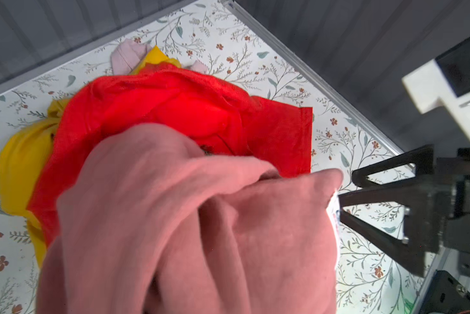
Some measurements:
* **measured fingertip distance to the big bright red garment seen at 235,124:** 26 cm.
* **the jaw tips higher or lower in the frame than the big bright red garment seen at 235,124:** Lower.
